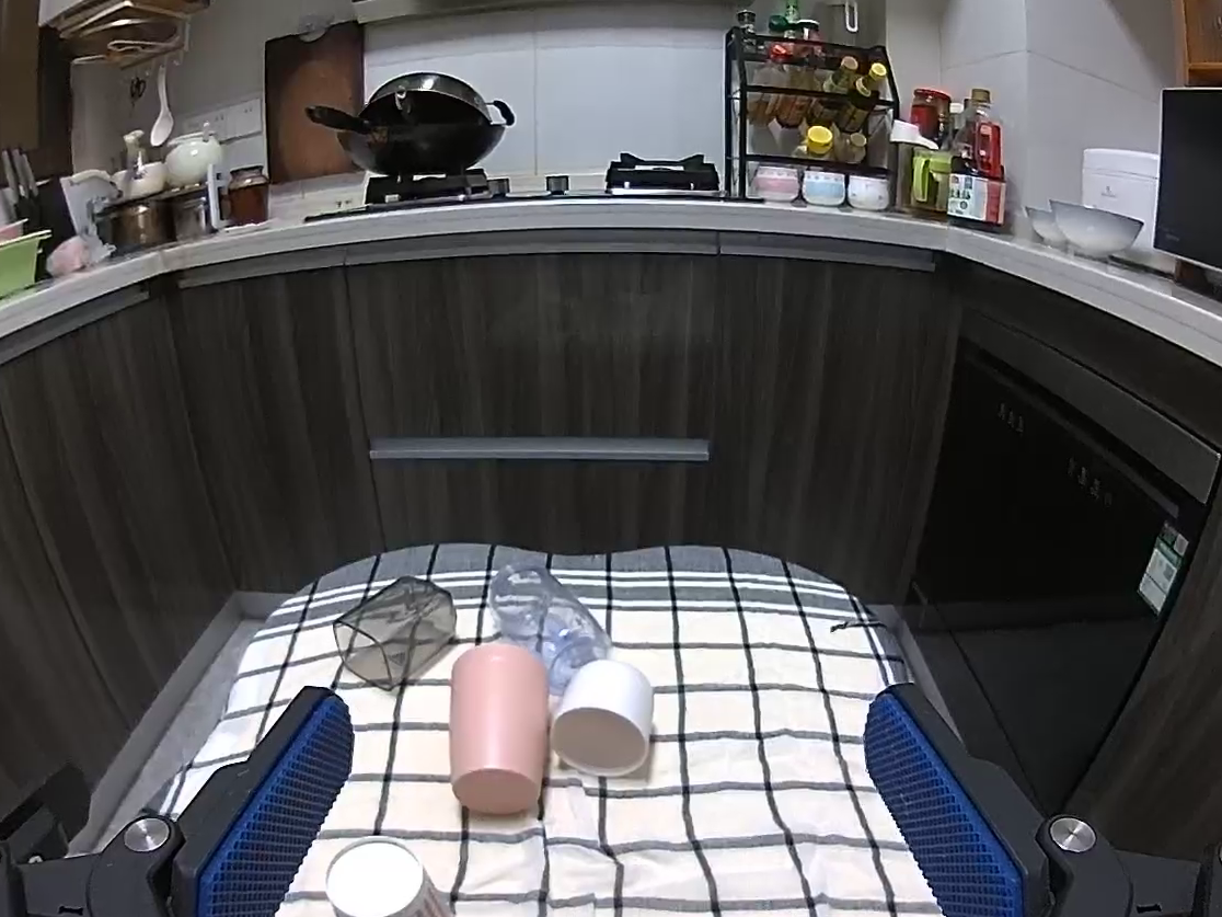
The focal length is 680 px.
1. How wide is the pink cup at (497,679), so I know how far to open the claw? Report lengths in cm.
approx. 6.5 centimeters
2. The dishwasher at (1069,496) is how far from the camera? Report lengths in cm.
approx. 66.8 centimeters
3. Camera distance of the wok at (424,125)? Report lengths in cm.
approx. 101.4 centimeters
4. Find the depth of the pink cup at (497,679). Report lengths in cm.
approx. 44.8 centimeters
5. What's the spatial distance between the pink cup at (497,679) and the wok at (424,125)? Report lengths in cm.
approx. 99.6 centimeters
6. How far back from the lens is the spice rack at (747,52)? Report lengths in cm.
approx. 111.9 centimeters
